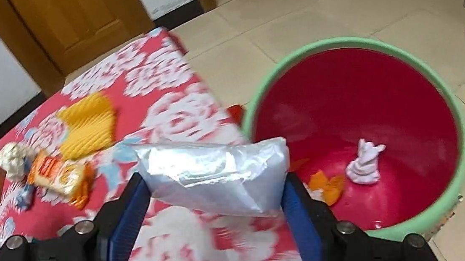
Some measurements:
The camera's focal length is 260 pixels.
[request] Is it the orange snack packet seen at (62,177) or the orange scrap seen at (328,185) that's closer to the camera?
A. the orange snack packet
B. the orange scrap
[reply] A.
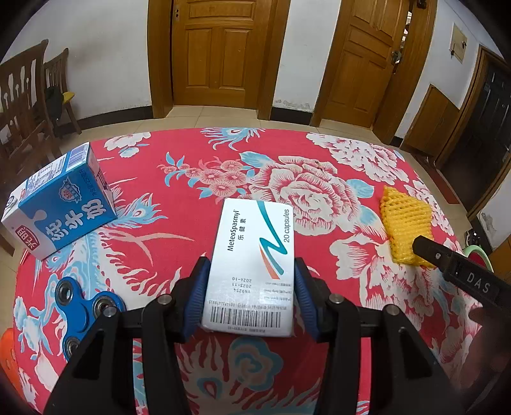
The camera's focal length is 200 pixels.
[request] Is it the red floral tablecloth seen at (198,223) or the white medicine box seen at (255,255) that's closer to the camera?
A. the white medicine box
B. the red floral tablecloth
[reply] A.
